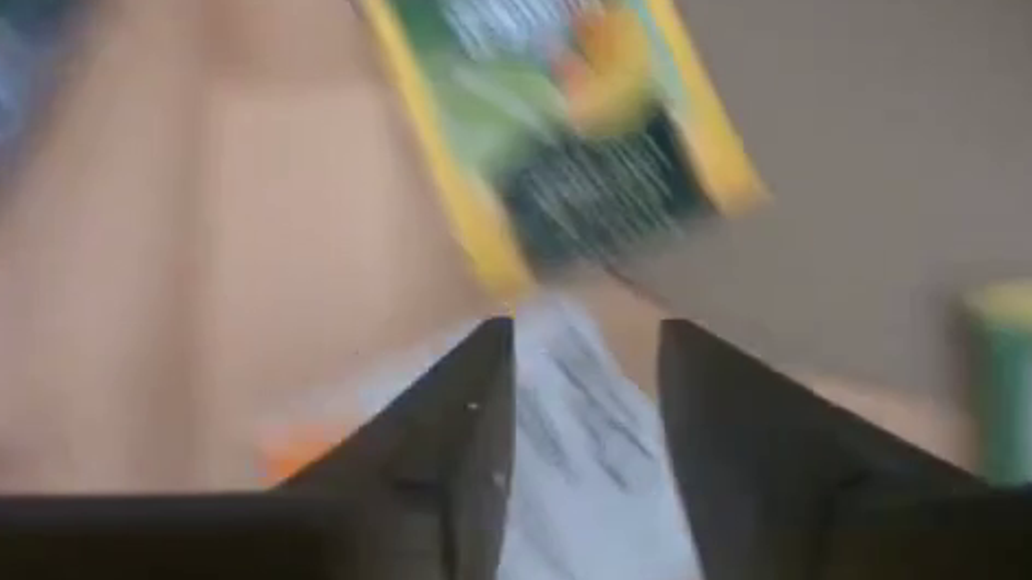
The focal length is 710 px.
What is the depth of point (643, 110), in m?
0.159
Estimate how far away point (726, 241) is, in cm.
15.9
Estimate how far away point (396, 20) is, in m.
0.165
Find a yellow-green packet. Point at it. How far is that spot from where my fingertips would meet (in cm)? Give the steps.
Where the fingertips would meet: at (596, 348), depth ≈ 10.9 cm
Yellow-green packet: at (580, 138), depth ≈ 15.7 cm
Forward = object depth − fingertip depth = 15.7 − 10.9 = 4.8 cm
Right of the fingertips ≈ 0.1 cm
Down from the fingertips ≈ -3.8 cm
Straight-line distance = √(forward² + right² + down²) = √(4.8² + 0.1² + (-3.8)²) = 6.1 cm
